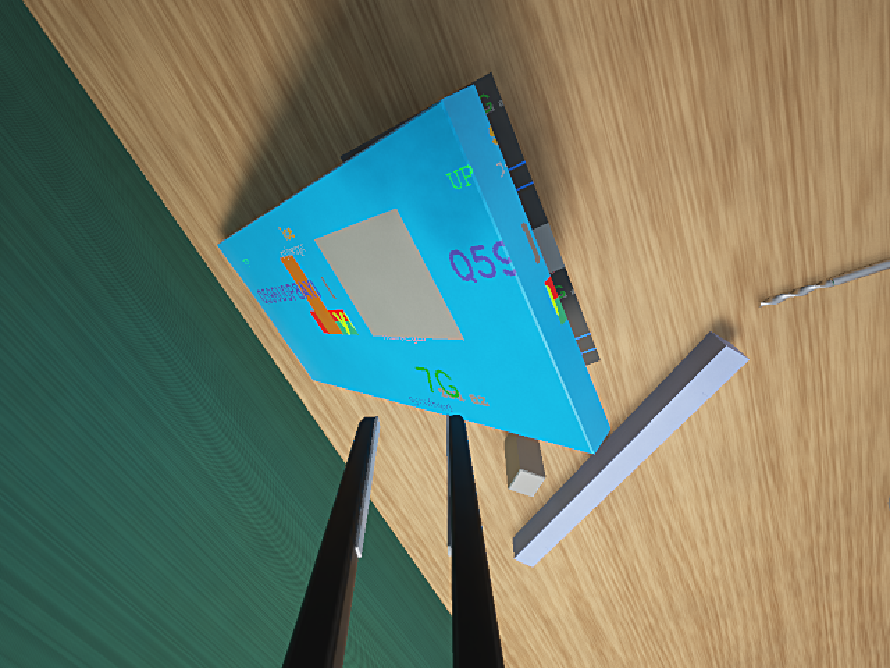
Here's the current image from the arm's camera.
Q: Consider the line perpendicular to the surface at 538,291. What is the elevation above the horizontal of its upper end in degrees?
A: About 41 deg.
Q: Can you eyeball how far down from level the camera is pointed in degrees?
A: About 63 deg.
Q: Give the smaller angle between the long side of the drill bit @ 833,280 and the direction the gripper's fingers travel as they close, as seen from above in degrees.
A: About 22 deg.
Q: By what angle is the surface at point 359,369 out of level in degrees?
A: About 41 deg.
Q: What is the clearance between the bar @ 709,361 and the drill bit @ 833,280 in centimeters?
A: About 2.9 centimeters.
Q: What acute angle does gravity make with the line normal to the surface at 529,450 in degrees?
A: About 90 deg.
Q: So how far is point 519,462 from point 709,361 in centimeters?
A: About 14.3 centimeters.
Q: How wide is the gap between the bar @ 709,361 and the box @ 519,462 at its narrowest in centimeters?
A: About 4.9 centimeters.
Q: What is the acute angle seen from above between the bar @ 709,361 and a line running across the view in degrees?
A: About 61 deg.
